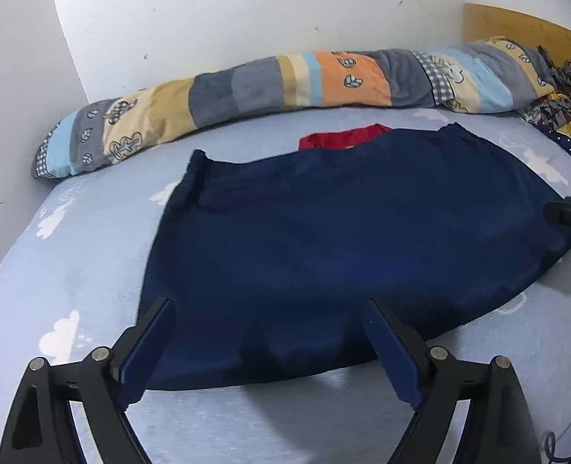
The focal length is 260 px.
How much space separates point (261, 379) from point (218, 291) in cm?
8.7

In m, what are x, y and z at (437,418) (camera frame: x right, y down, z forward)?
(0.040, 0.047, 0.043)

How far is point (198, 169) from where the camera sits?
31.5 cm

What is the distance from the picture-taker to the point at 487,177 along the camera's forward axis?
26.5 centimetres

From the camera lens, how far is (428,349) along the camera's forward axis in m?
0.072

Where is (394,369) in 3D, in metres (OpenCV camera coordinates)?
(0.041, 0.051, 0.079)

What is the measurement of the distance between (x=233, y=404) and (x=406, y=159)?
332 mm

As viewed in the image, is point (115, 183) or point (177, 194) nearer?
point (177, 194)

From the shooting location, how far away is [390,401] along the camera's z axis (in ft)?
0.475

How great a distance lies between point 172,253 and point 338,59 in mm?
585

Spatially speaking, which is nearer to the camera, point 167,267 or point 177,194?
point 167,267

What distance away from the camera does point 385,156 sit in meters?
0.317

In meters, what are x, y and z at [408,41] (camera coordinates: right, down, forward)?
(0.594, -0.878, 0.843)

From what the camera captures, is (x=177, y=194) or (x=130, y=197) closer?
(x=177, y=194)

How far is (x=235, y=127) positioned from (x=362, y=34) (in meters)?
0.808

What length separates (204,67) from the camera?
859mm

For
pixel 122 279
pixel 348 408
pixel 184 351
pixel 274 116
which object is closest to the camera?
pixel 348 408

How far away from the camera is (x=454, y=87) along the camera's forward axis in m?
0.472

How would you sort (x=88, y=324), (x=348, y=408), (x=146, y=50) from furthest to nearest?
(x=146, y=50)
(x=88, y=324)
(x=348, y=408)

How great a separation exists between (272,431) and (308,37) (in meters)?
1.169

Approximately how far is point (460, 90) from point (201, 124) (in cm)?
67.0

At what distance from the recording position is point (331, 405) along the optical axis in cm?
15.2

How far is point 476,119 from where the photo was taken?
47.7cm
